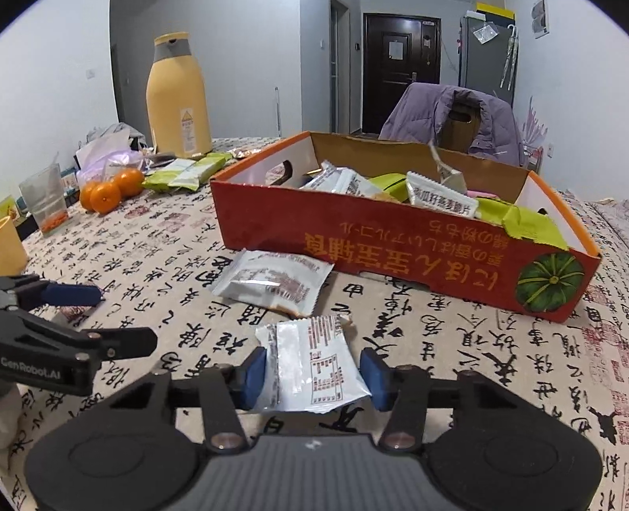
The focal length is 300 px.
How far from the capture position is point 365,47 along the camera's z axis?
12.386 ft

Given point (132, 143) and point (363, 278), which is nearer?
point (363, 278)

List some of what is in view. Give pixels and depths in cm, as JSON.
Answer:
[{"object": "orange cardboard box", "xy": [393, 244], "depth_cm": 20.9}, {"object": "calligraphy-print tablecloth", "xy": [163, 252], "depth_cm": 28.0}, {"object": "silver snack packet", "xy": [314, 365], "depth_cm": 13.0}]

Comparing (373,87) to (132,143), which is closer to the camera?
(132,143)

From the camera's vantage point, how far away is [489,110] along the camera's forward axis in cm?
89.1

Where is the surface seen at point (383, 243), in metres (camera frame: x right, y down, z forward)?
(0.050, -0.009, 0.212)

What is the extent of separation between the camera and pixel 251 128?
111.97 inches

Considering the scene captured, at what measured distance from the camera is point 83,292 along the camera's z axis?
195mm

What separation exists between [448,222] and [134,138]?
2.659m

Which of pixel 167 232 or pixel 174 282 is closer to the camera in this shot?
pixel 174 282

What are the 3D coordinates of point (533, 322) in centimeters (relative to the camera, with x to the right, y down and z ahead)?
(17.9, 5.0, 18.7)

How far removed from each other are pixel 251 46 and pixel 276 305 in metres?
3.055

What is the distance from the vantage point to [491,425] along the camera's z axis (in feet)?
0.167

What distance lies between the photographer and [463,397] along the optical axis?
0.220 feet

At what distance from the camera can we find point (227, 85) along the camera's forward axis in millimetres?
2637

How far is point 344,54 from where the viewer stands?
334.7 centimetres

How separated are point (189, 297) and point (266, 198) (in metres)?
0.100

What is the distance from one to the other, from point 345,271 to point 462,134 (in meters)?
1.065
